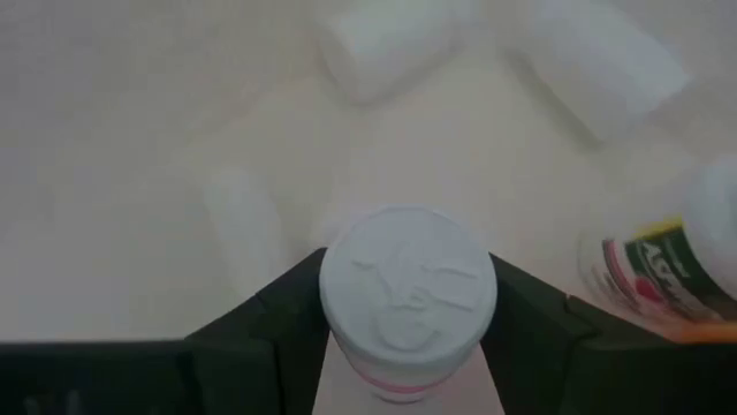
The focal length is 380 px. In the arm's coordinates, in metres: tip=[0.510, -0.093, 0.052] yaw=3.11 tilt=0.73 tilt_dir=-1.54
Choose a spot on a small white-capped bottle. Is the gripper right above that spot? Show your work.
Small white-capped bottle: at (408, 292)
Going straight down, the gripper lands at: (406, 273)
Offset right in the picture ≈ -0.001 m
Offset up in the picture ≈ -0.009 m
Picture right, in the arm's axes = (cos(yaw), sin(yaw)) = (cos(3.11), sin(3.11)) = (-1.000, 0.032)
Picture up, in the arm's axes = (-sin(yaw), cos(yaw)) = (-0.032, -1.000)
Move = offset right × picture right + offset up × picture up = -0.001 × (-1.000, 0.032) + (-0.009) × (-0.032, -1.000) = (0.001, 0.009) m
New position = tip + move = (0.510, -0.093) + (0.001, 0.009) = (0.511, -0.084) m
Distance to move = √(0.001² + 0.009²) = 0.009 m
Lined up (within 0.02 m)? 0.009 < 0.02, so yes
